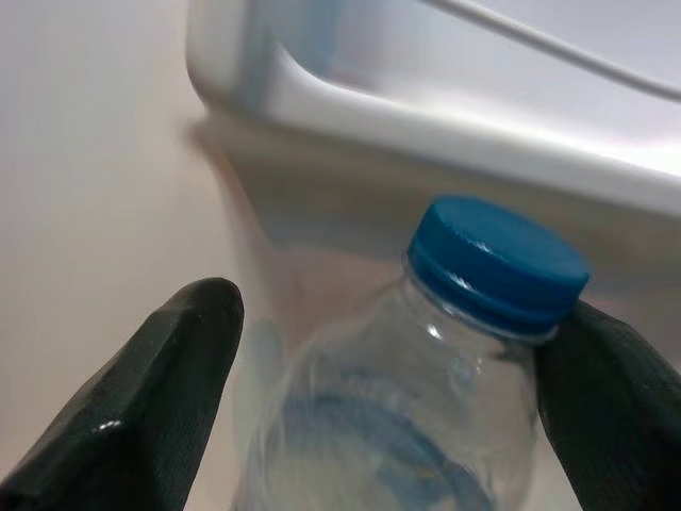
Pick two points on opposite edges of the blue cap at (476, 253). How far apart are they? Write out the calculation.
Real span ≈ 2.6 cm
Endpoints: (420, 223), (571, 306)
Apparent span = √((571 − 420)² + (306 − 223)²) = 172 px
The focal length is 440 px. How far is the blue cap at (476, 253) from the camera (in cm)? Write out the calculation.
Depth = focal length × real span / apparent span = 440 × 2.6 / 172 = 6.7 cm
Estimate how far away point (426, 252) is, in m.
0.07
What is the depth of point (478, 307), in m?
0.07
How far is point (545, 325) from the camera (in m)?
0.07
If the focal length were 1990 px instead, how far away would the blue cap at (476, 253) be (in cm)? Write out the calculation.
Depth = focal length × real span / apparent span = 1990 × 2.6 / 172 = 30.1 cm
